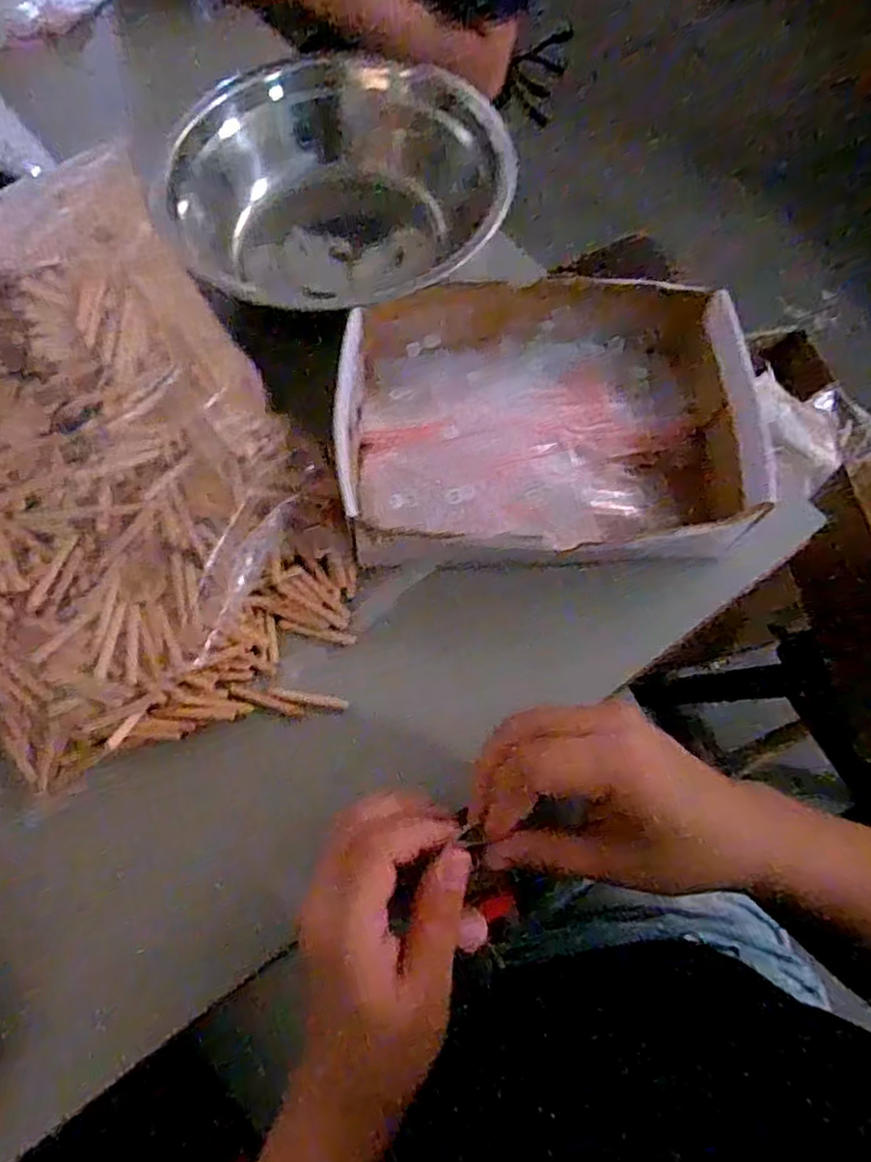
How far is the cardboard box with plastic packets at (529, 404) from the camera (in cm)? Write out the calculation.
Edge pixels: (334, 437), (765, 421)
True size ≈ 27.7 cm
Size in the image = √((765 - 334)² + (437 - 421)²) = 431 px
Focal length ≈ 660 px
Depth = focal length × true size / size in the image = 660 × 27.7 / 431 = 42.4 cm
